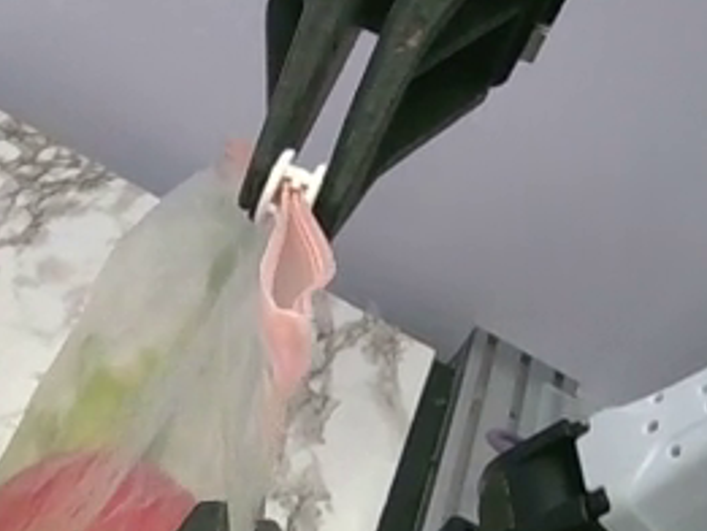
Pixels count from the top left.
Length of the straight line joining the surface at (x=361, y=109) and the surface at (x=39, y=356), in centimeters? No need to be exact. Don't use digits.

Forty-five centimetres.

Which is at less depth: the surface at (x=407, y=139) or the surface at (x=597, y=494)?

The surface at (x=407, y=139).

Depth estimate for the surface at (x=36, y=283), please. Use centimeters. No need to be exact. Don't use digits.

Sixty-five centimetres.

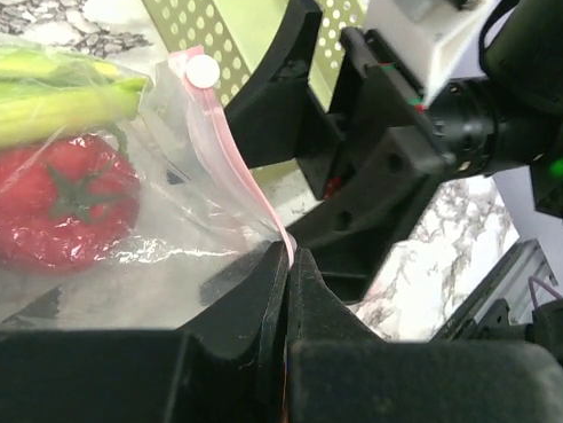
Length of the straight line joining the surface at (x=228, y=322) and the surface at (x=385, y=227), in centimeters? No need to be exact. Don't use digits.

Eleven centimetres.

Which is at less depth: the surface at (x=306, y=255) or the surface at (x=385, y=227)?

The surface at (x=306, y=255).

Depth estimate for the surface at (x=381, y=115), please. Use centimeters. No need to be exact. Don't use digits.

Eighteen centimetres.

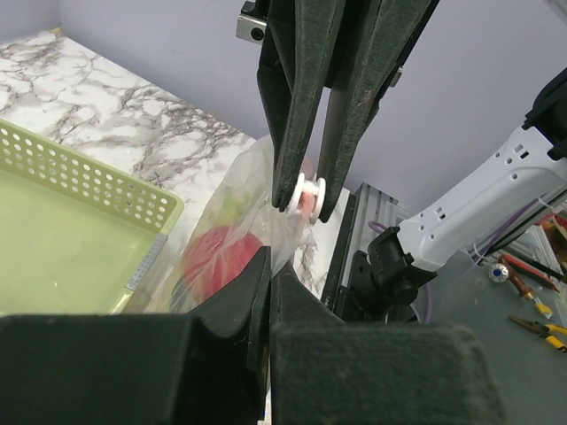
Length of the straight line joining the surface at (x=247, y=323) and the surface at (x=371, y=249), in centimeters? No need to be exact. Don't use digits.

Forty-four centimetres.

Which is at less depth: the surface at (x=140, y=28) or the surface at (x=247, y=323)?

The surface at (x=247, y=323).

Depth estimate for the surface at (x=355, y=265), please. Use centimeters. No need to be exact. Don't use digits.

Sixty centimetres.

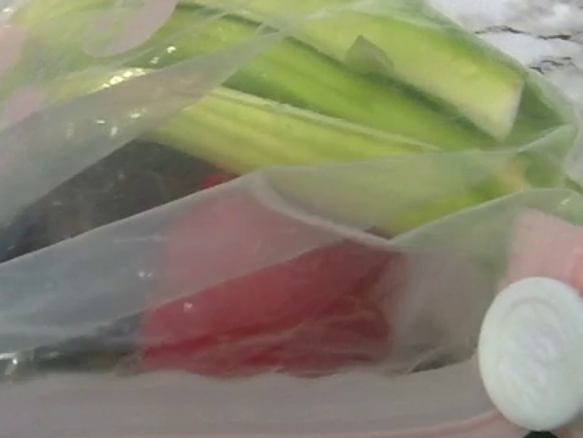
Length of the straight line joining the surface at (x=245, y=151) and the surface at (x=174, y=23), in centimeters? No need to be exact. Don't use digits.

Four centimetres.

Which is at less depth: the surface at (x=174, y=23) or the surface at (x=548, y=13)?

The surface at (x=174, y=23).

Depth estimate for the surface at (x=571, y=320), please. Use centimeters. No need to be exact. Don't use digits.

Eight centimetres.

